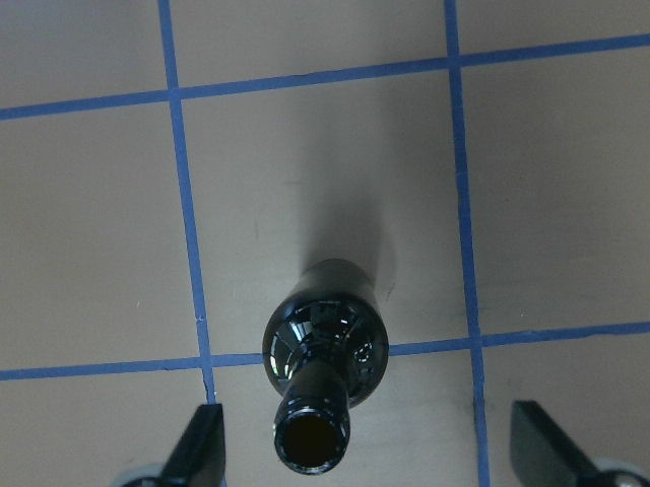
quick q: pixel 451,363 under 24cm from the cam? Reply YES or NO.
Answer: NO
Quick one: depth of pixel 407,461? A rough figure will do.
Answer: 43cm
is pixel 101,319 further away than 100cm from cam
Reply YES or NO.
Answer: NO
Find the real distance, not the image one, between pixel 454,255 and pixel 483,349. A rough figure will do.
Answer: 9cm
